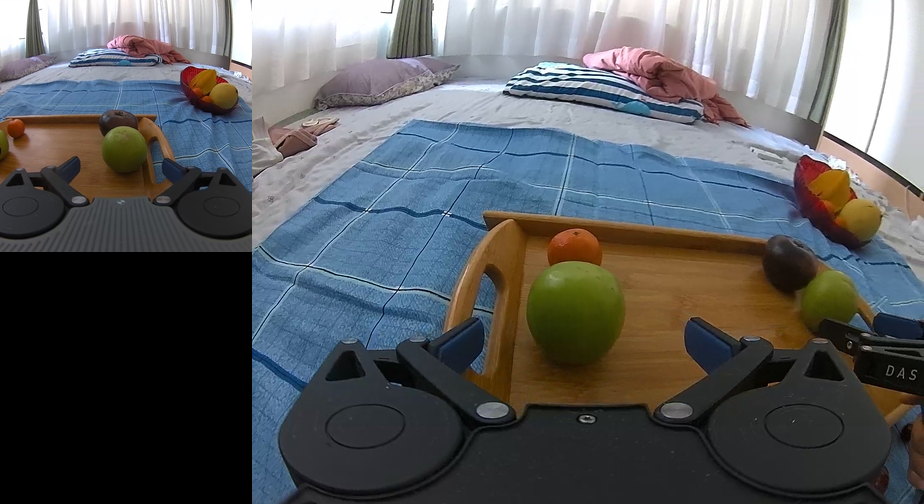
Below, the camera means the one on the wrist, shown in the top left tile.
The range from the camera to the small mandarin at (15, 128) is twenty-three centimetres.
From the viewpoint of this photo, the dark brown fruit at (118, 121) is twenty-two centimetres away.
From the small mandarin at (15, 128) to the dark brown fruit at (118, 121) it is twenty-one centimetres.
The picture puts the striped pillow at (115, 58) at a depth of ninety-six centimetres.
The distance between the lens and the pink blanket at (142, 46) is ninety-four centimetres.
